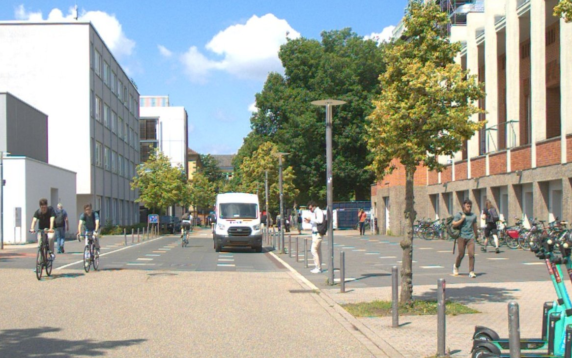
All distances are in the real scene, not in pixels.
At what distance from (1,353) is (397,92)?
7206mm

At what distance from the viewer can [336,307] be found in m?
13.0

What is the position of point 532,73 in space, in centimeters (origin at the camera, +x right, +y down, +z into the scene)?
(1028, -417, 3430)

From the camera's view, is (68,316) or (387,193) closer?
(68,316)

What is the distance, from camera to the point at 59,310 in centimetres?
1206

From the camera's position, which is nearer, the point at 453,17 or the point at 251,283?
the point at 453,17

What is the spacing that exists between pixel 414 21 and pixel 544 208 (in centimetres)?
2301

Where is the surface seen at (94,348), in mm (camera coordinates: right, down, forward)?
(-2113, 1784, 8557)

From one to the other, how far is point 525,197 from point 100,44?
41.6m

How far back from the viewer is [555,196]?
33.6 m

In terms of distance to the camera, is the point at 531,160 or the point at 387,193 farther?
the point at 387,193

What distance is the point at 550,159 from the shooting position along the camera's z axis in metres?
32.6

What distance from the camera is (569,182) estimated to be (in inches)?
1220

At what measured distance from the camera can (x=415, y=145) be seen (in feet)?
41.0

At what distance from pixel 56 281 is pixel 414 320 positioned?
8.96 m

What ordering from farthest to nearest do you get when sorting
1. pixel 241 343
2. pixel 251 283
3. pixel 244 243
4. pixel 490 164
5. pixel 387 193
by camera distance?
pixel 387 193, pixel 490 164, pixel 244 243, pixel 251 283, pixel 241 343

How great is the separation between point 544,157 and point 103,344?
27.6 m

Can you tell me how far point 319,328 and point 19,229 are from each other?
3441 centimetres

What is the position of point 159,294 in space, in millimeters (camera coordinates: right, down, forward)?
(-2363, 2067, 14730)

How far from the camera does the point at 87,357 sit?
8.03 m

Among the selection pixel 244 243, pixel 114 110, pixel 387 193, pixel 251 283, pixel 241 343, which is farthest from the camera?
pixel 114 110

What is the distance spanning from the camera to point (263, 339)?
31.5 feet

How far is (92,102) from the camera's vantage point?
62936mm
